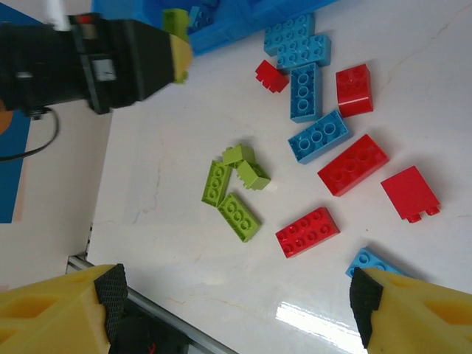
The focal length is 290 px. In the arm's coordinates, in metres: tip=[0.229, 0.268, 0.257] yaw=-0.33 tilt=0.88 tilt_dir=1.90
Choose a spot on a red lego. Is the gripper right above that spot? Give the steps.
Red lego: at (307, 231)
Where the gripper would land: (384, 248)
Gap right in the picture ≈ -0.073 m
Gap up in the picture ≈ 0.017 m
Picture right, in the arm's axes = (cos(yaw), sin(yaw)) = (cos(-0.33), sin(-0.33)) = (0.946, -0.324)
Picture up, in the arm's axes = (-sin(yaw), cos(yaw)) = (0.324, 0.946)
Move = gap right × picture right + gap up × picture up = -0.073 × (0.946, -0.324) + 0.017 × (0.324, 0.946) = (-0.064, 0.040) m
Goal = tip + move = (0.229, 0.268) + (-0.064, 0.040) = (0.165, 0.308) m
Distance to move = √((-0.064)² + 0.040²) = 0.075 m
Lined up (within 0.02 m)? 0.075 ≥ 0.02, so no
